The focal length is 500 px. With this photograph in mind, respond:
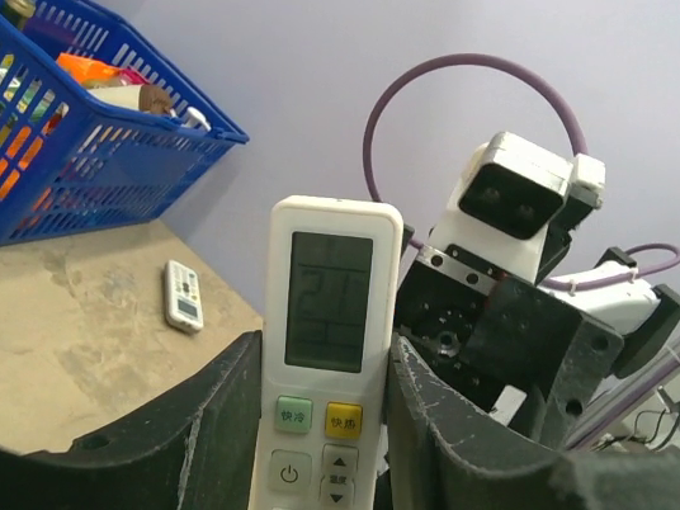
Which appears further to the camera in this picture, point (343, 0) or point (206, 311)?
point (343, 0)

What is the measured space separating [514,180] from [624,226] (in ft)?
2.08

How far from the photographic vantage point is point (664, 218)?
2.418 feet

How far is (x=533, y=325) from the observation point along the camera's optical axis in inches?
9.39

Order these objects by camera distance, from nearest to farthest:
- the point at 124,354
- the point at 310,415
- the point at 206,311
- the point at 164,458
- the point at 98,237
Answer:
1. the point at 164,458
2. the point at 310,415
3. the point at 124,354
4. the point at 98,237
5. the point at 206,311

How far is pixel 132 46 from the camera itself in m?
0.79

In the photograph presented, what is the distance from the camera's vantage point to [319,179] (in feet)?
2.74

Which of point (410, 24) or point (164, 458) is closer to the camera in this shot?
point (164, 458)

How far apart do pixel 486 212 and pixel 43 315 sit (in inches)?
17.60

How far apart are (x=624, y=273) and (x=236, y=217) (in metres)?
0.61

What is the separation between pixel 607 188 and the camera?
74.5 cm

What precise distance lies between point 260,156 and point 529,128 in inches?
17.22

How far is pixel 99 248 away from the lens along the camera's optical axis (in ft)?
2.13

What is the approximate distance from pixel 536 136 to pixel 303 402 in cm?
73.0

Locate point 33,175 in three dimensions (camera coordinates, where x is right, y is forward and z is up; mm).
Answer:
(-290, 470, 75)

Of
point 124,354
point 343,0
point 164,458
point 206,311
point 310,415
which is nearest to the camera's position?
point 164,458

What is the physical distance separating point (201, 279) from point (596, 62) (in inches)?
26.87

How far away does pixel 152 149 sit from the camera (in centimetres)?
58.9

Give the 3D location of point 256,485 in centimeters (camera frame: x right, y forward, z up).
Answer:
(-2.4, 14.2, -6.7)

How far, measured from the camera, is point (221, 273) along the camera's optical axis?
888mm

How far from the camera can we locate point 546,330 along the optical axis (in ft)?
0.78

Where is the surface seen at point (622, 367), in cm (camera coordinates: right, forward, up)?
(29.9, 51.2, -11.9)

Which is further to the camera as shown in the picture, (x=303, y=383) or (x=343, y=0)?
(x=343, y=0)
